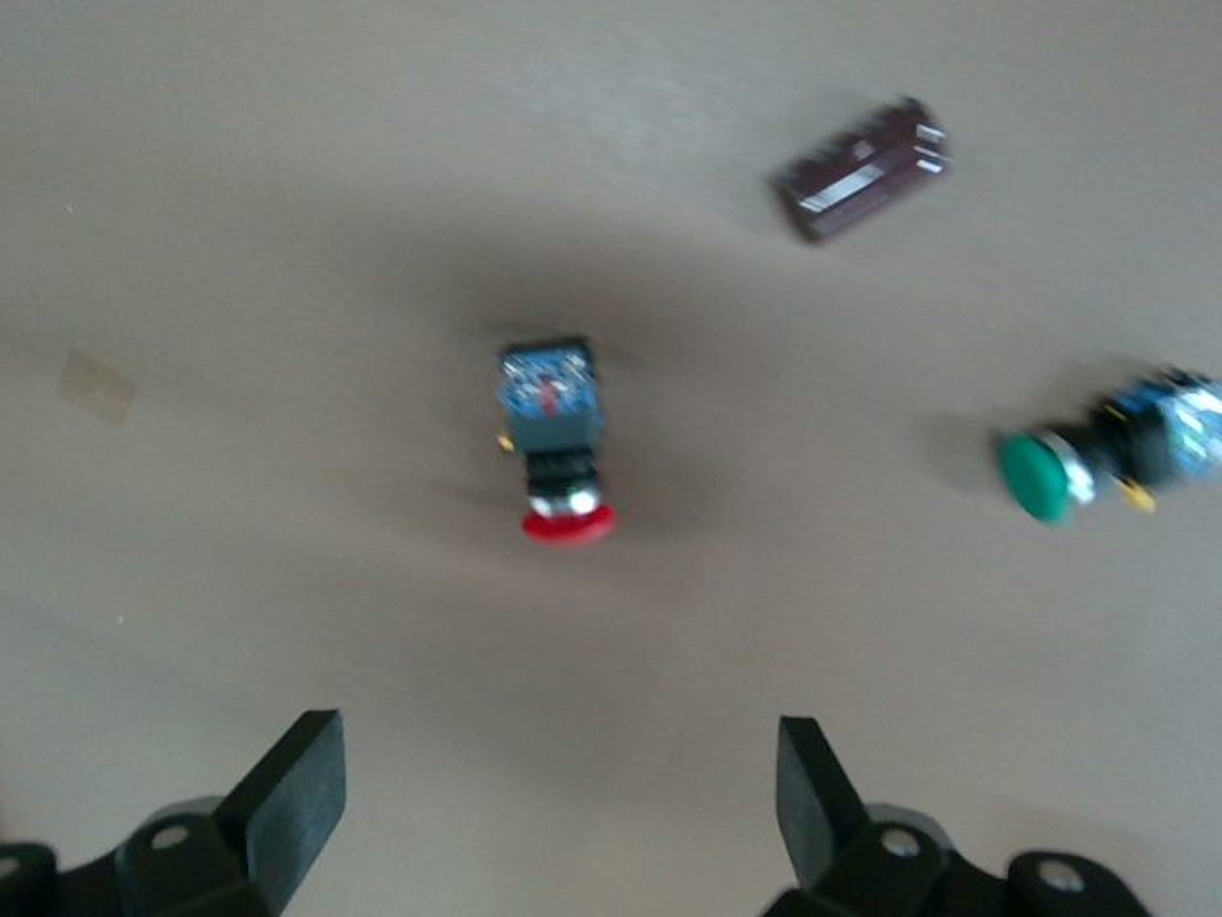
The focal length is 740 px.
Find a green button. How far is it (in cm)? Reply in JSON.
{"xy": [1089, 459], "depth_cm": 28.4}
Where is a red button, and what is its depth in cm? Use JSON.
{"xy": [552, 442], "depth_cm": 28.3}
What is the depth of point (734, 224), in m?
0.280
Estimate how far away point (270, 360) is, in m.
0.303
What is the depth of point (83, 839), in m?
0.399
